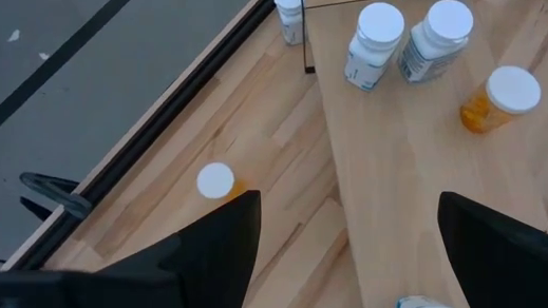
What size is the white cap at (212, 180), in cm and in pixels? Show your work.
Physical span ≈ 4.5 cm
Edges: (196, 180), (233, 180)
Span in the image = 233 − 196 = 37 px
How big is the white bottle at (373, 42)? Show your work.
Physical span ≈ 8.4 cm
Edges: (356, 84), (389, 4)
Span in the image = √((389 − 356)² + (84 − 4)²) = 87 px
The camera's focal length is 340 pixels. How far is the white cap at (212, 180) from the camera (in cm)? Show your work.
Depth = focal length × physical span ÷ span in the image = 340 × 4.5 ÷ 37 = 41.4 cm
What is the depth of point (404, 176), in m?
0.34
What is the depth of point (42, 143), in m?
1.34
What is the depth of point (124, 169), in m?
0.48
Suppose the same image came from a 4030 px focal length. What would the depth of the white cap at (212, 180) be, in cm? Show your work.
Depth = focal length × physical span ÷ span in the image = 4030 × 4.5 ÷ 37 = 490.1 cm
